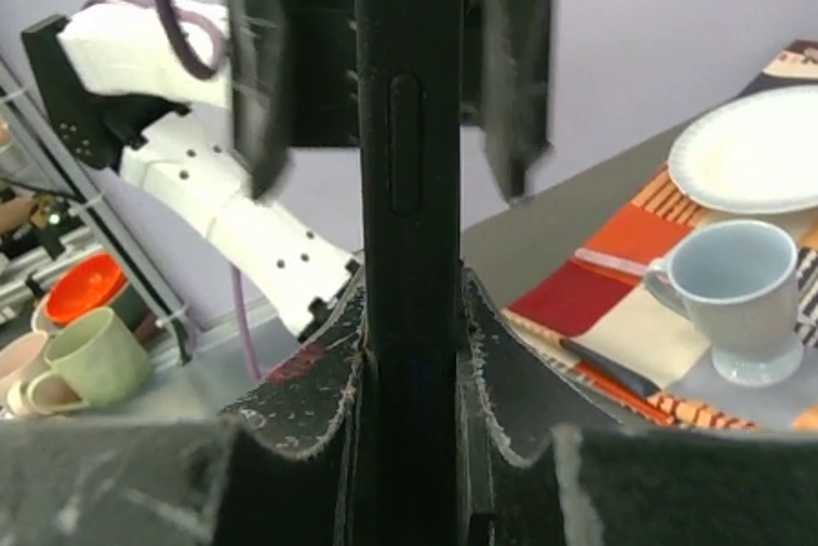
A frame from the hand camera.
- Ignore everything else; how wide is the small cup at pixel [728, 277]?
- approx. 82 millimeters
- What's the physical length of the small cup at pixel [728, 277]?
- approx. 117 millimeters
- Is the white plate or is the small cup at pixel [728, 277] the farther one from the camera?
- the white plate
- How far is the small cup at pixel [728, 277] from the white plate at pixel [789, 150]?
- approx. 234 millimeters
